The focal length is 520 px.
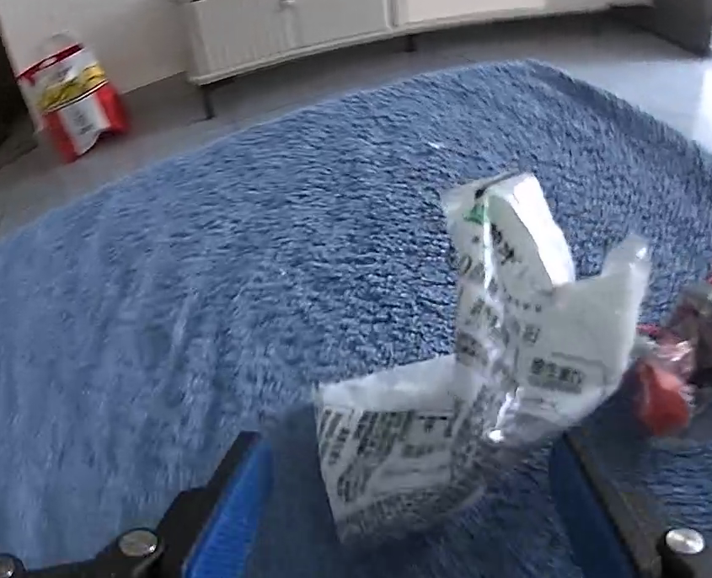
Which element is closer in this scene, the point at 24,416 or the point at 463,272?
the point at 463,272

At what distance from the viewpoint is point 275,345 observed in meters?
0.198

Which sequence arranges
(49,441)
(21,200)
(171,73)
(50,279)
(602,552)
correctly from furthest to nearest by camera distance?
(171,73)
(21,200)
(50,279)
(49,441)
(602,552)

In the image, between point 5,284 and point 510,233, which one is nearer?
point 510,233

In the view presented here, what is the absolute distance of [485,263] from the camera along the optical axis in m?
0.129

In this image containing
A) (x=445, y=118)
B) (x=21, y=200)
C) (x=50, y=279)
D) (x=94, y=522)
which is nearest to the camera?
(x=94, y=522)

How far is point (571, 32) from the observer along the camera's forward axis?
172.1cm

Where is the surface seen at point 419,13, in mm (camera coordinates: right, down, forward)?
(180, -873, 1470)

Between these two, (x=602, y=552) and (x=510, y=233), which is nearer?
(x=602, y=552)

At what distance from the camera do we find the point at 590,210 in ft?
0.749

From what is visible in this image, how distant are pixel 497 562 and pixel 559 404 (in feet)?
0.173

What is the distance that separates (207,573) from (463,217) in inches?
4.21

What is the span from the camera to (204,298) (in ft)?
0.727

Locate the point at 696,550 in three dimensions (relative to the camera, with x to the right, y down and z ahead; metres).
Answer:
(0.054, 0.042, 0.062)

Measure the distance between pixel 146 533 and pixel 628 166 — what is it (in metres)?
0.274

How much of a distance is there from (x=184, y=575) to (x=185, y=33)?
1543mm

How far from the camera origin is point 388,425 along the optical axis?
0.482 ft

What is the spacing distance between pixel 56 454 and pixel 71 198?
134.1cm

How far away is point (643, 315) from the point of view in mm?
181

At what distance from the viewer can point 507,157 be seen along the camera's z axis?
10.46 inches

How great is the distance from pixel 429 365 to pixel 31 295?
8.48 inches

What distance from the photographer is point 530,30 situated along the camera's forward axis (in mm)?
1729

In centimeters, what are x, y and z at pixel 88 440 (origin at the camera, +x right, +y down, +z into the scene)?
(-10.6, 5.8, 17.8)
